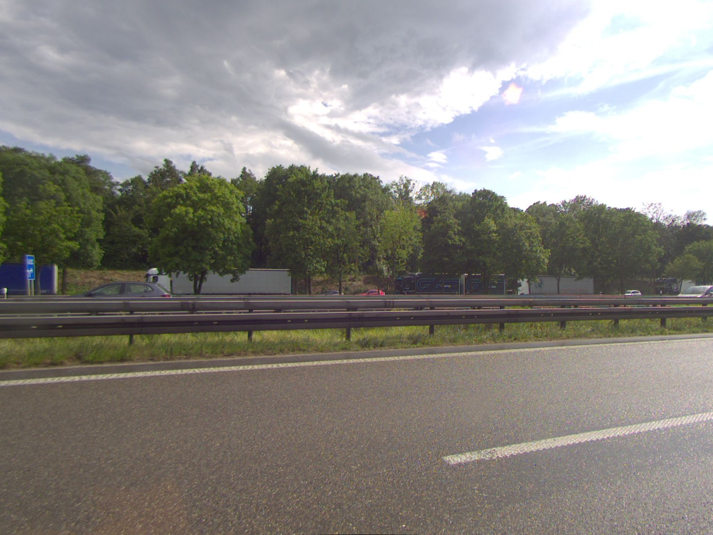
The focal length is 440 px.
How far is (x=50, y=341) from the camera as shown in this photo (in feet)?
26.9

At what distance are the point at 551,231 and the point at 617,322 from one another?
1849 inches

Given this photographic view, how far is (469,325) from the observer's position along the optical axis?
10.7 metres

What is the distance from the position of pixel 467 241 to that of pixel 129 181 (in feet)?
193

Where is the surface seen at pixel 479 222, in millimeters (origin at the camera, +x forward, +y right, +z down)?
(46228, 13048, -4552)

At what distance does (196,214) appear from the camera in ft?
106

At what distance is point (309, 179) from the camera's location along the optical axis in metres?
40.0

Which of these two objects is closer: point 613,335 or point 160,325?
point 160,325

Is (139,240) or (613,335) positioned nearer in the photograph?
(613,335)

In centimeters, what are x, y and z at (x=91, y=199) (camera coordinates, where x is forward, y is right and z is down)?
(5486, -3245, -800)

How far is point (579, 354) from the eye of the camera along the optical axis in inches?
310

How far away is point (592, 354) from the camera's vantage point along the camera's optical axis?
26.0ft

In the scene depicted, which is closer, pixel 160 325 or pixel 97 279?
pixel 160 325

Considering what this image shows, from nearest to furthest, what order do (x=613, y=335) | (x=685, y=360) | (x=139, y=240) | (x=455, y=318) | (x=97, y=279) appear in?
(x=685, y=360), (x=455, y=318), (x=613, y=335), (x=97, y=279), (x=139, y=240)

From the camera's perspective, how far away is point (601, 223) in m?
56.0

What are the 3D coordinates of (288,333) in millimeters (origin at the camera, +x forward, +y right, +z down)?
(8714, -1328, 1251)

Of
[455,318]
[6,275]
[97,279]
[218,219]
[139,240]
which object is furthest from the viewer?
[139,240]

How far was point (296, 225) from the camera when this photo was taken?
130ft

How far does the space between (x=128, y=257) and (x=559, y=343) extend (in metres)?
74.8

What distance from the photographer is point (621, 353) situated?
8.07m

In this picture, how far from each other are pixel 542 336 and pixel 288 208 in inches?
1218

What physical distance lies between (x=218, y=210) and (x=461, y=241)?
26462mm

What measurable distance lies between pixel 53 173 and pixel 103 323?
5622cm
